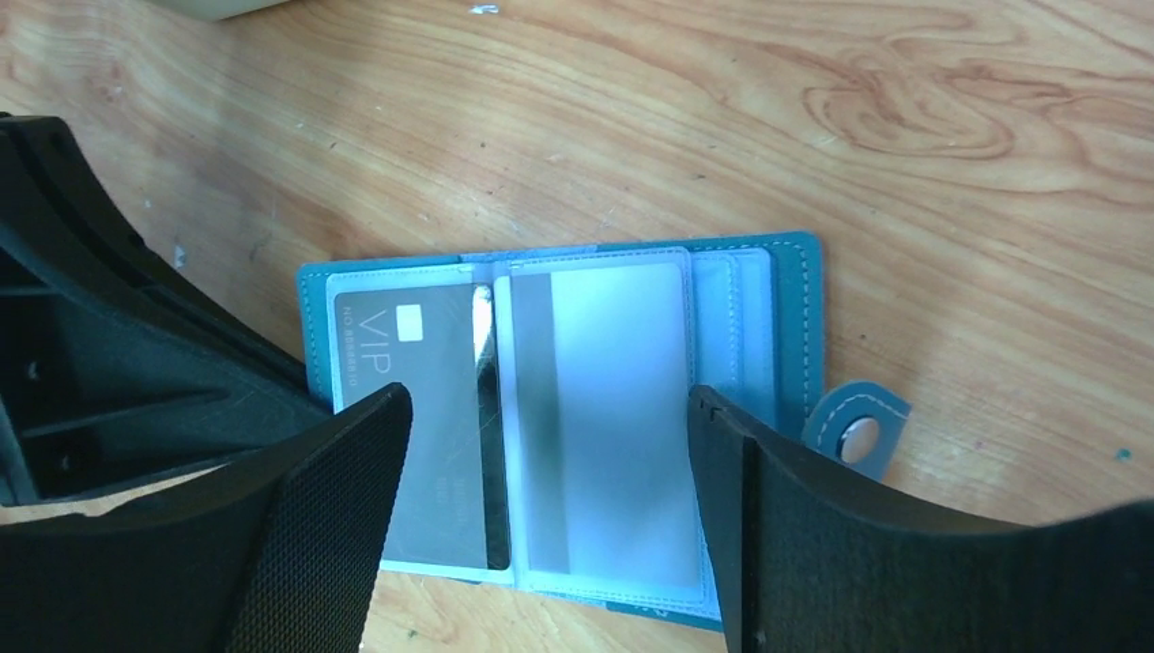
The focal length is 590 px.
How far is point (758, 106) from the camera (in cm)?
14.9
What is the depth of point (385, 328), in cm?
17.9
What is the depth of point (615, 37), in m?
0.16
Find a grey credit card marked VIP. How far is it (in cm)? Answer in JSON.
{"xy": [402, 327], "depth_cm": 17.7}
